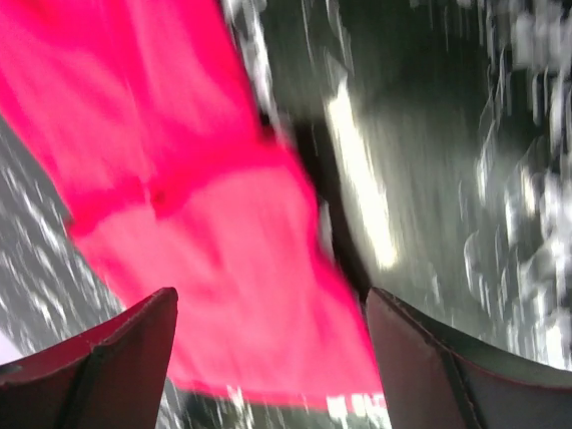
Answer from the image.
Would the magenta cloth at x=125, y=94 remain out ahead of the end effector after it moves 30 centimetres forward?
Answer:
nope
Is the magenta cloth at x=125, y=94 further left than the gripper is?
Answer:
yep
